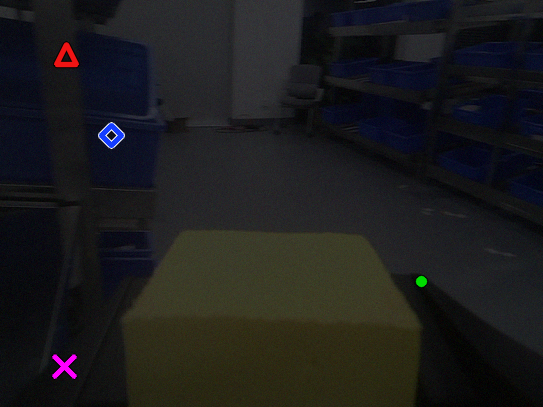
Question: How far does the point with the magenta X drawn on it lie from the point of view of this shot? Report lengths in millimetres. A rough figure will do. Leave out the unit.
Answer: 83

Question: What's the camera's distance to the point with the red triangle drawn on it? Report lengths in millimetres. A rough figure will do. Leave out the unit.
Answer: 698

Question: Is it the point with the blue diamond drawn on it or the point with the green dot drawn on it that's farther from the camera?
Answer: point with the blue diamond drawn on it

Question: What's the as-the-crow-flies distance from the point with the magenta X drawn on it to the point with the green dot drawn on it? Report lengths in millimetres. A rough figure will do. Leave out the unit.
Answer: 89

